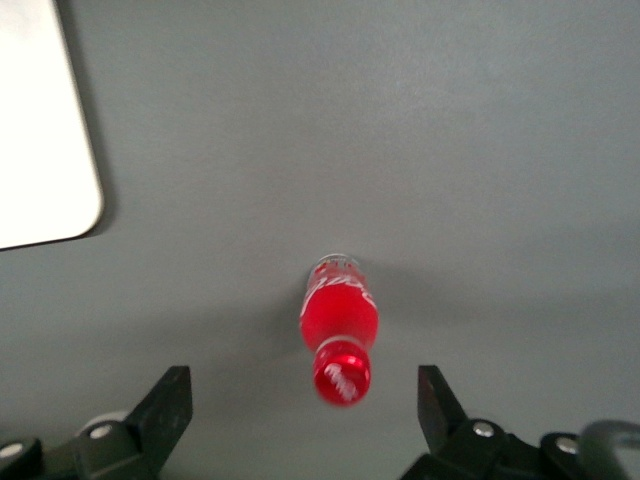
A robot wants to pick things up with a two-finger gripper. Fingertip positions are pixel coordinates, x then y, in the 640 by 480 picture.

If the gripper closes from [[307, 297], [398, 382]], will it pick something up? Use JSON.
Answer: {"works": true}

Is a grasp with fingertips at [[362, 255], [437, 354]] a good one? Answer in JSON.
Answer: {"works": false, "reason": "misses"}

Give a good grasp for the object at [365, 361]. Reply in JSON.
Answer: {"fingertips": [[293, 340], [384, 333]]}

